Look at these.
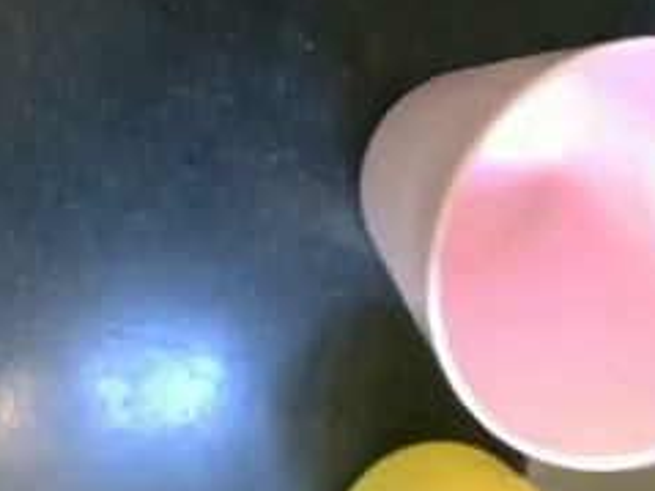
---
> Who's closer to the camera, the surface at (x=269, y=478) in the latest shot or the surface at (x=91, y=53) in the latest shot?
surface at (x=91, y=53) in the latest shot
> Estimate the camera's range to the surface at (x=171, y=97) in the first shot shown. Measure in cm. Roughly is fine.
21
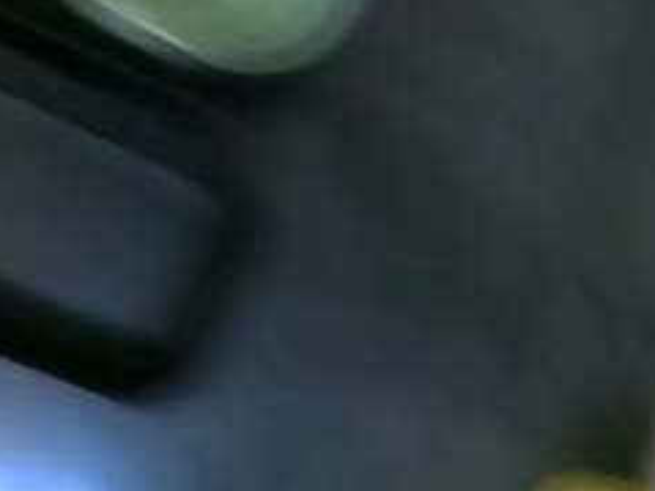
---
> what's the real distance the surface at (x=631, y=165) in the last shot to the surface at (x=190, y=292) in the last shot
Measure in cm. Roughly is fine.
21
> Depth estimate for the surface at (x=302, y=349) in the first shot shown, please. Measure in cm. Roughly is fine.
23
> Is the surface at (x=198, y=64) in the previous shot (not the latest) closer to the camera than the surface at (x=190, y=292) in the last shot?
yep
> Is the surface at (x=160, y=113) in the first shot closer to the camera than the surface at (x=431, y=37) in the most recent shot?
yep
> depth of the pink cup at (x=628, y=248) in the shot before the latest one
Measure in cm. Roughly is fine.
20
